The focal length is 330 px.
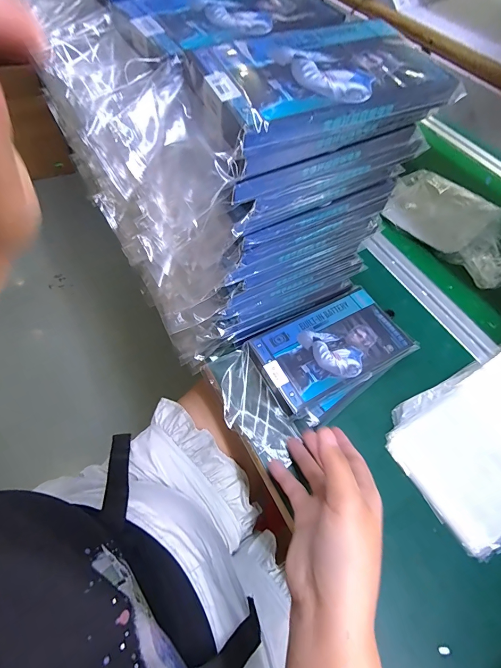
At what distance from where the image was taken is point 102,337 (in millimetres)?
1485

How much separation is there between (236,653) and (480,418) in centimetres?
32.6

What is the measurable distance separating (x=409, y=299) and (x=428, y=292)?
37 millimetres

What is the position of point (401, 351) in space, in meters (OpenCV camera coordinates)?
(0.170, 0.019, 0.373)

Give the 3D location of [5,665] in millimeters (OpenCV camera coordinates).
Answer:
(-107, 144, 145)

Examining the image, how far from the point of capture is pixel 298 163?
0.229 meters

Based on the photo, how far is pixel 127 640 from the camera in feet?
0.555

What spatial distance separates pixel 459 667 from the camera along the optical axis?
0.880ft

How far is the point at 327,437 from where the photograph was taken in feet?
0.852

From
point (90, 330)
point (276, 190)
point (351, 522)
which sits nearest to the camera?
point (351, 522)

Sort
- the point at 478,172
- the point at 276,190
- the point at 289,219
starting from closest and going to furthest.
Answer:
the point at 276,190 < the point at 289,219 < the point at 478,172

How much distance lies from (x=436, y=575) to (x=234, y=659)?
0.190m

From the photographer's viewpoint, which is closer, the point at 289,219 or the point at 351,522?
the point at 351,522

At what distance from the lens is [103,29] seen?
0.893 feet

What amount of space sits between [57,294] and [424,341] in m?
1.423

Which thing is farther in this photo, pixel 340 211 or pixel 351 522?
pixel 340 211

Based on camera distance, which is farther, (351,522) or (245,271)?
(245,271)

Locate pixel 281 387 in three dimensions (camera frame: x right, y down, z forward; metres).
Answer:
(0.032, 0.056, 0.346)

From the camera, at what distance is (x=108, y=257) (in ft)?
4.914

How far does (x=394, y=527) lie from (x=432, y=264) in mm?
365

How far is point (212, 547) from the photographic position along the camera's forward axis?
358mm

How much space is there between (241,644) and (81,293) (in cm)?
146.9

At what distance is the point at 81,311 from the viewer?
4.716ft
